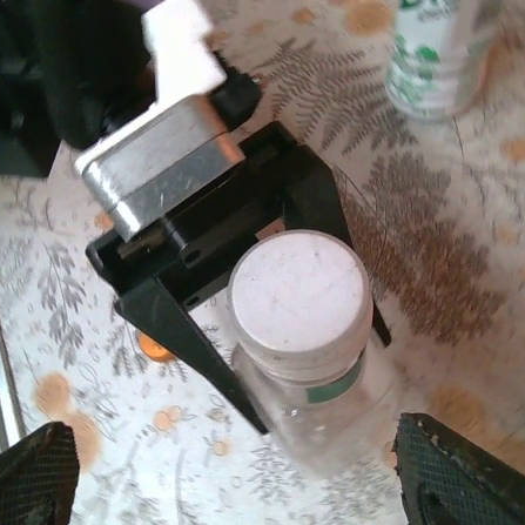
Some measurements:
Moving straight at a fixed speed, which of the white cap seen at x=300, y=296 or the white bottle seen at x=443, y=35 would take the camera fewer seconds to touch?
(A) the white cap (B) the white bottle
(A)
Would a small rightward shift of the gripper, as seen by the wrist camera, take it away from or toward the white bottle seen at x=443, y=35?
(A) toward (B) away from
(A)
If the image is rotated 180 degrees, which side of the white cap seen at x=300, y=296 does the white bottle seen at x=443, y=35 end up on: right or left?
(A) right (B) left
(B)
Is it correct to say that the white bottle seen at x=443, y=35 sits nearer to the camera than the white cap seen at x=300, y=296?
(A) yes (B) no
(B)
